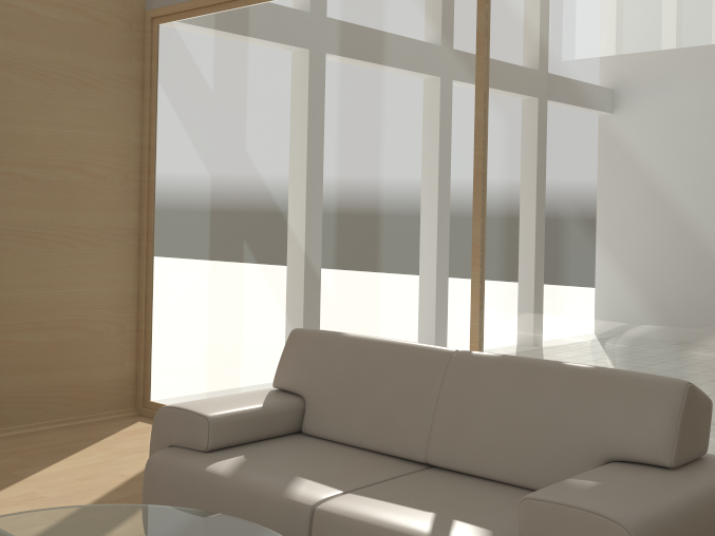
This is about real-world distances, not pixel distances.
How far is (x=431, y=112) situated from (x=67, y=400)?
2967mm

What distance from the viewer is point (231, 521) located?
298cm

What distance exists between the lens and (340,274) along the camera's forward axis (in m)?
5.07

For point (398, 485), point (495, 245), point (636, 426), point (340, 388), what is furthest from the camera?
point (495, 245)

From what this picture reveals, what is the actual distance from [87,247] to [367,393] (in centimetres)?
283

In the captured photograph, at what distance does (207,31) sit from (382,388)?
3000 mm

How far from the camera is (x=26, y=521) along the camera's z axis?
9.52 ft

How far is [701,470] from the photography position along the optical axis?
9.94 feet

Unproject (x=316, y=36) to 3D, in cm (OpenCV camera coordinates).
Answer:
(-23, -129, 514)

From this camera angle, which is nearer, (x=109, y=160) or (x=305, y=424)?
(x=305, y=424)

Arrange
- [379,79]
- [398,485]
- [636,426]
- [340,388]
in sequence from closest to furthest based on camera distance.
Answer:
[636,426] → [398,485] → [340,388] → [379,79]

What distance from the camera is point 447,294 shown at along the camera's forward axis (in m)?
4.62

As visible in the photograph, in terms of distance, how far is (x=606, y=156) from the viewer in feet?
13.2

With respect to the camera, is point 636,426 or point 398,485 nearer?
point 636,426

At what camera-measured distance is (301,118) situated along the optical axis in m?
5.23

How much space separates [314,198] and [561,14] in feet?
5.62

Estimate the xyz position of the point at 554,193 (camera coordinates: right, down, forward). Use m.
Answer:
(0.87, -0.33, 4.19)

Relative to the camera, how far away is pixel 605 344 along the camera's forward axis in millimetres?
4062

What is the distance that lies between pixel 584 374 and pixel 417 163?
69.8 inches

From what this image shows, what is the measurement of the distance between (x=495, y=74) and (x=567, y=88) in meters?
0.38

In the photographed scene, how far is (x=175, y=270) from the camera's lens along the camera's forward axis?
236 inches

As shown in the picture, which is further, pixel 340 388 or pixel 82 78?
pixel 82 78

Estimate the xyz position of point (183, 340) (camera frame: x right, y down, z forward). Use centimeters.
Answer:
(-111, 46, 596)
